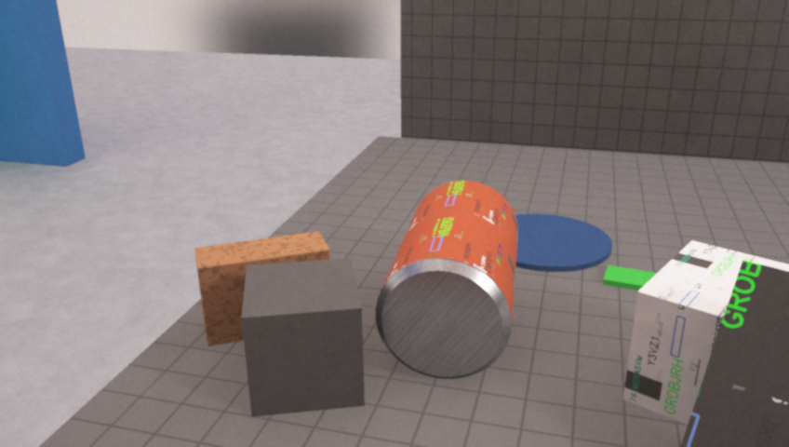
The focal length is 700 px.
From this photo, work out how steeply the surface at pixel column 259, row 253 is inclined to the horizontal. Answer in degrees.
1
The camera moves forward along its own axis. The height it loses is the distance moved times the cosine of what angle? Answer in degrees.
68
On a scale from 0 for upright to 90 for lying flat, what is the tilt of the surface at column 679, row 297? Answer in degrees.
90
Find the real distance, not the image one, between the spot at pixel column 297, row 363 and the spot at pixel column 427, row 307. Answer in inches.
2.6
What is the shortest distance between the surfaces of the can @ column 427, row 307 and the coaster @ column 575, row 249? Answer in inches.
0.9
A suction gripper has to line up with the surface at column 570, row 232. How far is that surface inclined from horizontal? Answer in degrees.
0
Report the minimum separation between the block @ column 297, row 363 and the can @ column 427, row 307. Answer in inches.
0.4
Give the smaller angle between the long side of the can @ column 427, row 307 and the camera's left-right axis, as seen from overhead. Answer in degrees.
79
